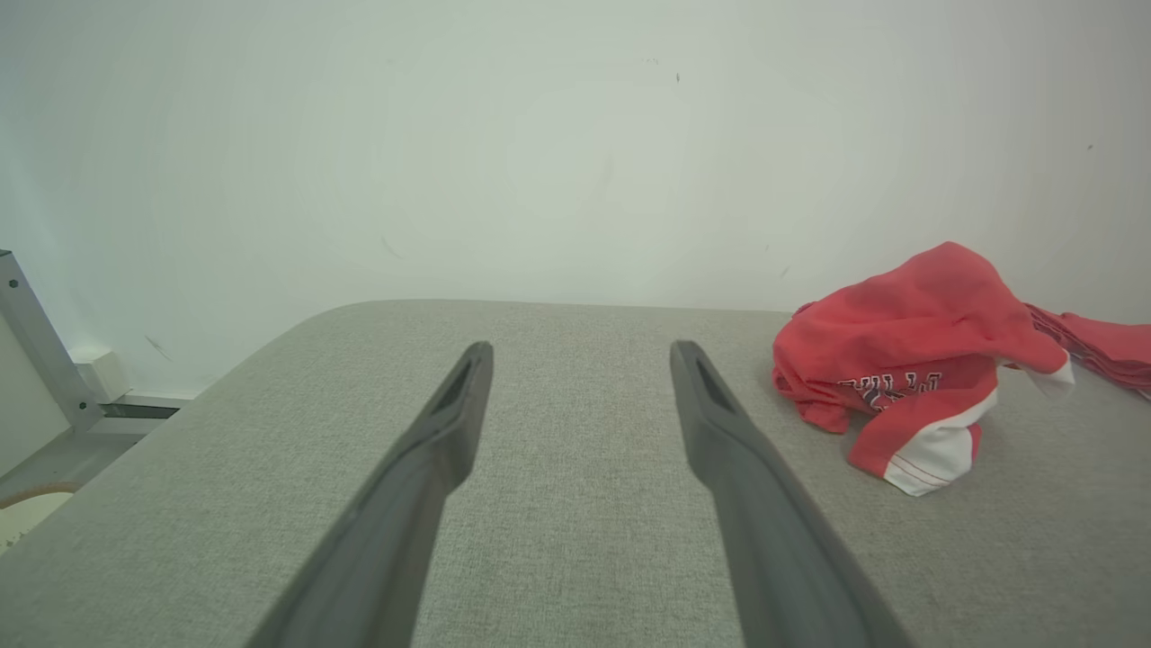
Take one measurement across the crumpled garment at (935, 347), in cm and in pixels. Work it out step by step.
Actual span: about 12.9 cm
Edge pixels: (831, 432), (1009, 289)
Span in the image = sqrt((1009 - 831)^2 + (432 - 289)^2) = 228 px
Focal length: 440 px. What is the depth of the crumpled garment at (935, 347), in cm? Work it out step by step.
Distance from the camera = focal length * actual span / span in the image = 440 * 12.9 / 228 = 24.9 cm
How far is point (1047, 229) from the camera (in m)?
0.584
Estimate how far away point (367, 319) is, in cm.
46.6
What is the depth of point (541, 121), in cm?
56.4
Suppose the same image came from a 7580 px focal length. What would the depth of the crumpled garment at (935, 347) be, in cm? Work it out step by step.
Distance from the camera = focal length * actual span / span in the image = 7580 * 12.9 / 228 = 428.9 cm
